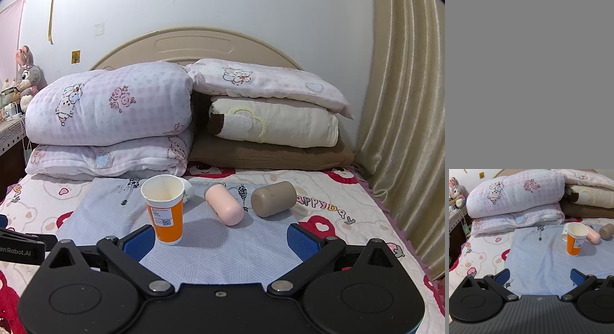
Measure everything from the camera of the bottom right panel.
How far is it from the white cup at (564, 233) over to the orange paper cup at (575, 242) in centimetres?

12.9

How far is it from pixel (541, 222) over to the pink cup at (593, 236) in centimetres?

31.4

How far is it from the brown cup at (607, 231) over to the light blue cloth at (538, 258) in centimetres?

40.0

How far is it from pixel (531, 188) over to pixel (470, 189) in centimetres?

112.5

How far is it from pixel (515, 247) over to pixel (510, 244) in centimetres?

6.6

